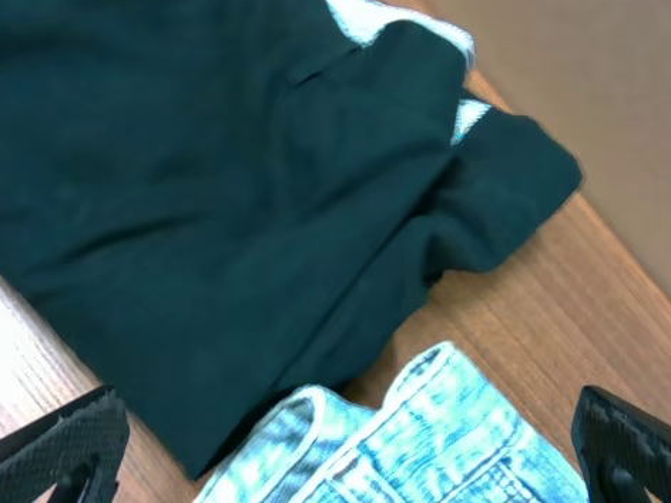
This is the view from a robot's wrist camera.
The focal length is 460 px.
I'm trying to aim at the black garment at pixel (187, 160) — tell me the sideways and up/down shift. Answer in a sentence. Lining up the fingers on the black garment at pixel (187, 160) means moving them 6.8 cm to the left and 2.1 cm up.
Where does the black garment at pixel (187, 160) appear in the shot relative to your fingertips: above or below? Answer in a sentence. The black garment at pixel (187, 160) appears above the fingertips in the shot.
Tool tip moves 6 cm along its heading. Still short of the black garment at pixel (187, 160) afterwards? Yes
